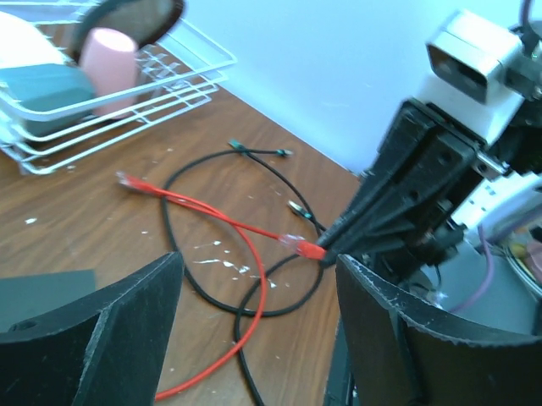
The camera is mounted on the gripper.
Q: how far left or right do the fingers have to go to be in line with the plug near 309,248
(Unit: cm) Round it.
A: right: 3 cm
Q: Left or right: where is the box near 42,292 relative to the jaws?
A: left
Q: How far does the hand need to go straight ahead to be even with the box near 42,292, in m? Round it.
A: 0.06 m
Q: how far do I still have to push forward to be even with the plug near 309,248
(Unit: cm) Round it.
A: 5 cm
